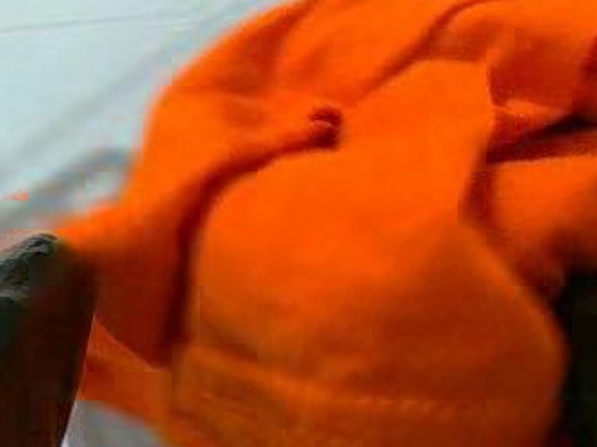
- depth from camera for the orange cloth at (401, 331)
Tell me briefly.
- Roughly 8.4 centimetres.
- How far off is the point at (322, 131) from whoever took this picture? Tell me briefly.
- 11.6 centimetres or so.
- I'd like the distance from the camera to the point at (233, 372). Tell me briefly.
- That's 9.7 centimetres.
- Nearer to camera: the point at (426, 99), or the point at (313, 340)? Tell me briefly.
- The point at (313, 340).
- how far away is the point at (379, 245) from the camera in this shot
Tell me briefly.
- Looks like 8.7 centimetres.
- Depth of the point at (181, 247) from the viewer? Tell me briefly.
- Roughly 10.5 centimetres from the viewpoint.
